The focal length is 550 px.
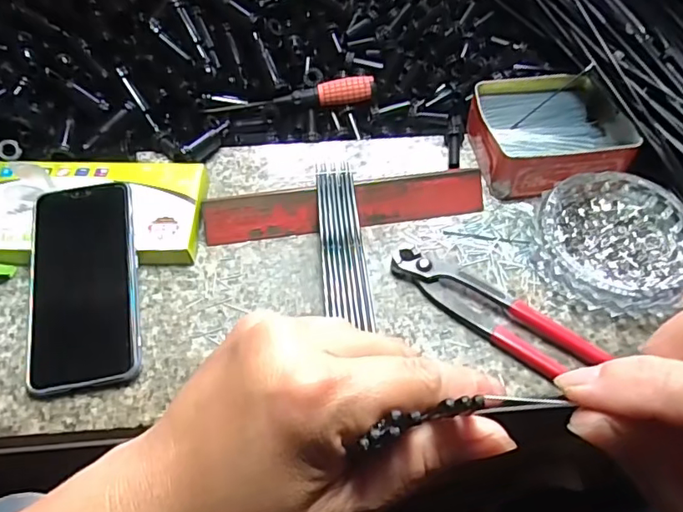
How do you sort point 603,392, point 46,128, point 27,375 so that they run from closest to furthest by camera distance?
point 603,392 → point 27,375 → point 46,128

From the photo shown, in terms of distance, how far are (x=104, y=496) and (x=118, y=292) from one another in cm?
24.3

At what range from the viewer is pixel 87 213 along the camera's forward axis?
42.1 cm

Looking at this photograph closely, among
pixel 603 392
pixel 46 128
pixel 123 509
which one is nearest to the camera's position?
pixel 603 392

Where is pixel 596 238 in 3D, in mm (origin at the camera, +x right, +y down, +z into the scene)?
(205, -14, 438)

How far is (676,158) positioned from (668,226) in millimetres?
54

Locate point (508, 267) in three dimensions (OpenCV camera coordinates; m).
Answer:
(0.132, 0.009, 0.433)

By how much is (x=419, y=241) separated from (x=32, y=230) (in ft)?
1.003

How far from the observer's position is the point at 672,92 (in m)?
0.439

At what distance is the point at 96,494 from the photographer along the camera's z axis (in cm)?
17.3

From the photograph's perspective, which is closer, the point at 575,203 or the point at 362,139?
the point at 575,203

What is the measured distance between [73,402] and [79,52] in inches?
13.37

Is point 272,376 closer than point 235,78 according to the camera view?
Yes

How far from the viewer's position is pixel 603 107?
1.671ft

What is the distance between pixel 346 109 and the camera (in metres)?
0.529

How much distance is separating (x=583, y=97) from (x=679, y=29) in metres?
0.088

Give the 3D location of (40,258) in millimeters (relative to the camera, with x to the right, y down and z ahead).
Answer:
(-225, 2, 408)

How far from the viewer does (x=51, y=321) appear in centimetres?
38.8

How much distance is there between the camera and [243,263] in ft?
1.430

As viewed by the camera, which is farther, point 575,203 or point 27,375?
point 575,203

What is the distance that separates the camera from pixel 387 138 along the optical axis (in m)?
0.531

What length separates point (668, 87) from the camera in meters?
0.440

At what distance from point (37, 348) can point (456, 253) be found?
1.043 feet
